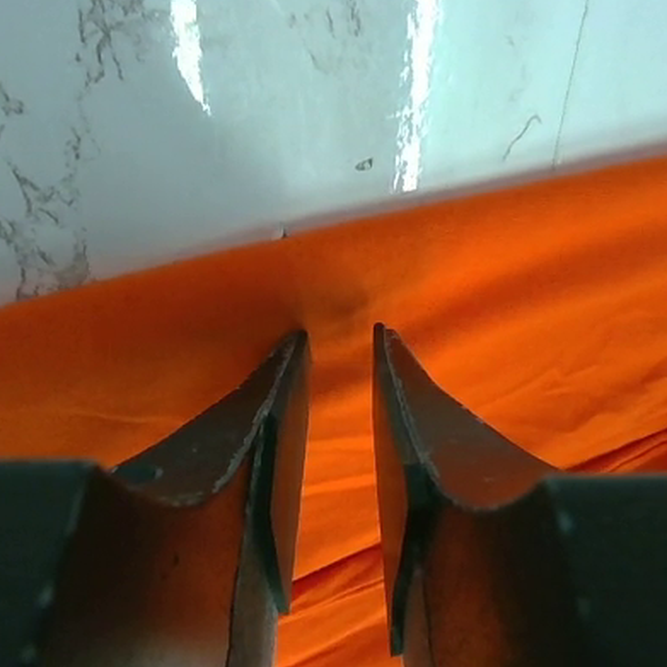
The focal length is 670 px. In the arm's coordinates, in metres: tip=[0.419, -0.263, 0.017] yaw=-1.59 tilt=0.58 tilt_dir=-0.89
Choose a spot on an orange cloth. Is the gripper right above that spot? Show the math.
Orange cloth: pixel (664, 313)
Going straight down, the gripper lands at: (330, 341)
Offset right in the picture ≈ 0.110 m
Offset up in the picture ≈ -0.024 m, ignoring height (the point only appears above the landing spot because of the viewpoint)
Picture right, in the arm's axes = (cos(yaw), sin(yaw)) = (cos(-1.59), sin(-1.59)) = (-0.019, -1.000)
Picture up, in the arm's axes = (-sin(yaw), cos(yaw)) = (1.000, -0.019)
Move = offset right × picture right + offset up × picture up = 0.110 × (-0.019, -1.000) + (-0.024) × (1.000, -0.019) = (-0.026, -0.110) m
Goal = tip + move = (0.419, -0.263) + (-0.026, -0.110) = (0.393, -0.373) m
Length of the move = √((-0.026)² + (-0.110)²) = 0.113 m
Lined up (within 0.02 m)? 0.113 ≥ 0.02, so no
